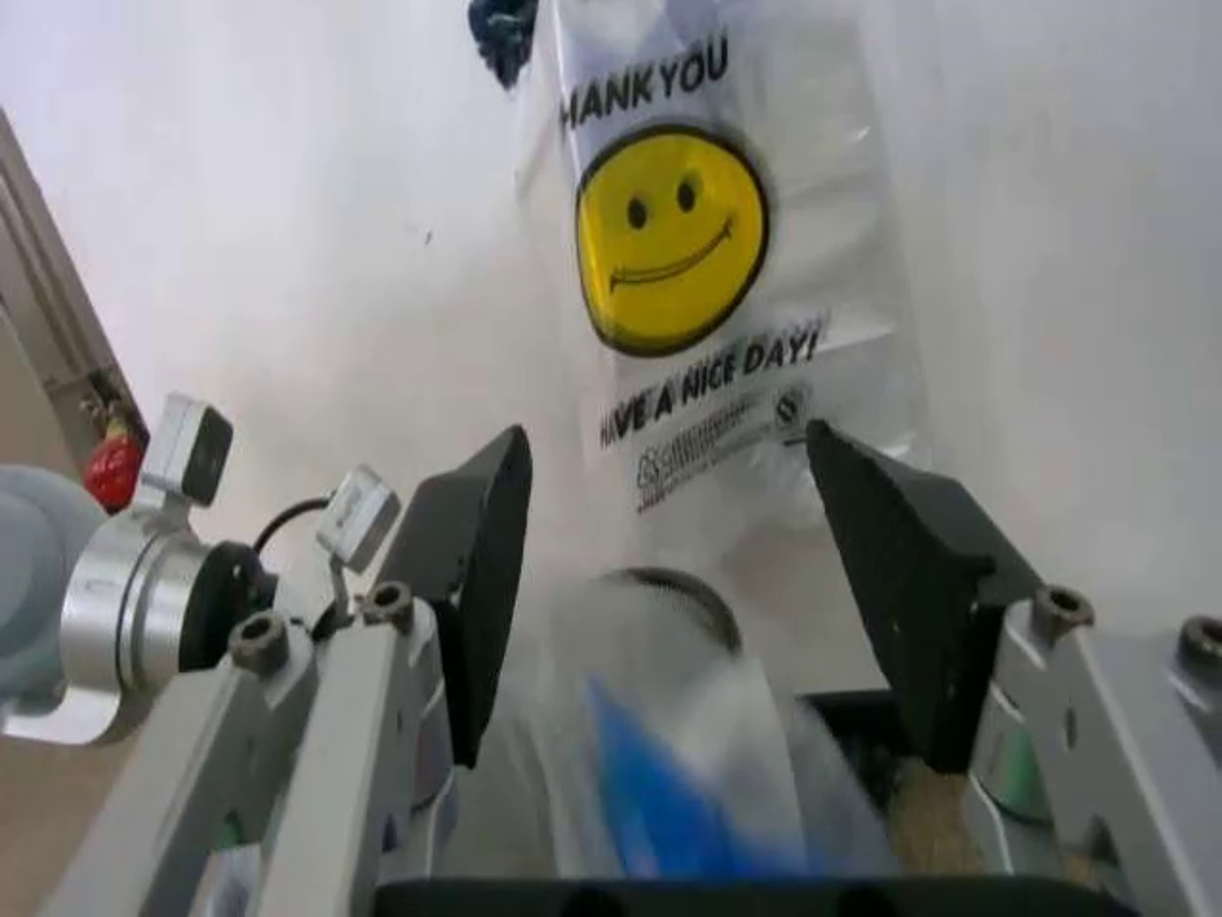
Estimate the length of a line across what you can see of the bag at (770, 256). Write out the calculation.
Physical size: about 24.3 cm
Endpoints: (554, 292), (891, 237)
Size in the image = sqrt((891 - 554)^2 + (292 - 237)^2) = 341 px
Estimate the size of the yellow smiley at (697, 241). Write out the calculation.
Physical size: about 13.8 cm
Endpoints: (577, 241), (766, 241)
Size in the image = 766 - 577 = 189 px
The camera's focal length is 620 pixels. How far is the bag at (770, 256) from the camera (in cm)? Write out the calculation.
Distance from the camera = focal length * physical size / size in the image = 620 * 24.3 / 341 = 44.2 cm
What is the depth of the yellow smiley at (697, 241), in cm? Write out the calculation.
Distance from the camera = focal length * physical size / size in the image = 620 * 13.8 / 189 = 45.3 cm
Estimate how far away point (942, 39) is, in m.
0.384
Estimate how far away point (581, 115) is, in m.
0.418
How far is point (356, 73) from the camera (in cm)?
54.9
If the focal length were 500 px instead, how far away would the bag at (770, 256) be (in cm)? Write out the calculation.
Distance from the camera = focal length * physical size / size in the image = 500 * 24.3 / 341 = 35.6 cm
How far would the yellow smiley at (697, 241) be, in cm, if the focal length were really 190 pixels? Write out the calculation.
Distance from the camera = focal length * physical size / size in the image = 190 * 13.8 / 189 = 13.9 cm
